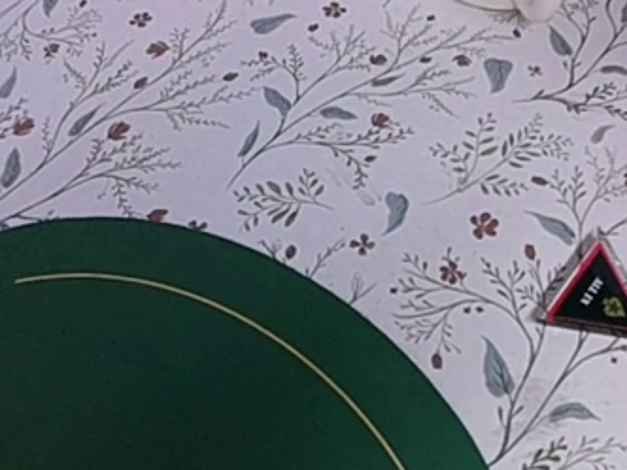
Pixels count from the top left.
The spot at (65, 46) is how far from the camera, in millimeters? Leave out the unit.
445
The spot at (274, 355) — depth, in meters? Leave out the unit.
0.314
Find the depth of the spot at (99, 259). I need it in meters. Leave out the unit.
0.348
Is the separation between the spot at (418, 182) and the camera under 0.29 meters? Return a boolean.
False
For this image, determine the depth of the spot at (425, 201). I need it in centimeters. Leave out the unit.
35.6
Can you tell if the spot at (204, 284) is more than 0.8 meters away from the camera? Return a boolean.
False
